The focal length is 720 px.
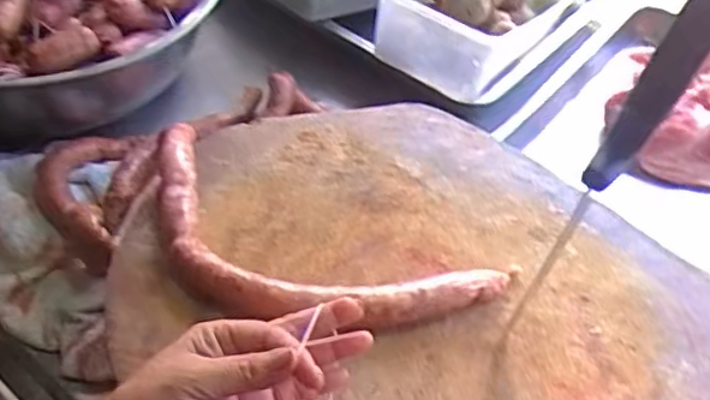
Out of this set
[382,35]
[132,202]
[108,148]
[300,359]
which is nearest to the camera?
[300,359]

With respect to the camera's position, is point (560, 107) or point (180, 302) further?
point (560, 107)

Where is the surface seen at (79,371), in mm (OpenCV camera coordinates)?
(-214, 134, 563)

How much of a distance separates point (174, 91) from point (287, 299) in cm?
40.5

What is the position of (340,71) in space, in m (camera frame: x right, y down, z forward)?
(-0.017, -0.149, 0.839)

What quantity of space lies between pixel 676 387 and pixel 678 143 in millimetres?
328

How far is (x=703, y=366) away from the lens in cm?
50.7

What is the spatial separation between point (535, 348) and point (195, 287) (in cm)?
24.3

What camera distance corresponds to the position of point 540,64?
83.0 cm

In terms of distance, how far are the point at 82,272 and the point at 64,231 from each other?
41mm

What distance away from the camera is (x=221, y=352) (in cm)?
42.1

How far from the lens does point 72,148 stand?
0.69 metres

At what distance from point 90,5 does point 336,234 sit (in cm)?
34.9

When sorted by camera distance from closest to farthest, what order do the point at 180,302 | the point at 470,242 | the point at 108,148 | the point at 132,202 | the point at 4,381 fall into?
the point at 180,302 < the point at 470,242 < the point at 132,202 < the point at 108,148 < the point at 4,381

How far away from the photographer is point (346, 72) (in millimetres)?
837

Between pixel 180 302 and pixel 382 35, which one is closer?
pixel 180 302

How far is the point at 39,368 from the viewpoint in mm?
587

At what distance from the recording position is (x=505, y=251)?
56.1 centimetres

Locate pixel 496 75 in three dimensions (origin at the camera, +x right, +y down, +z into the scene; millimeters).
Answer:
(151, -133, 769)

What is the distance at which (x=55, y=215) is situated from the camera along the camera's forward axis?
61.4 cm

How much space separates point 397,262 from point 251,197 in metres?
0.13

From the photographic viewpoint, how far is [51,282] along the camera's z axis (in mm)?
609

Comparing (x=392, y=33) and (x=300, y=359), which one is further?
(x=392, y=33)
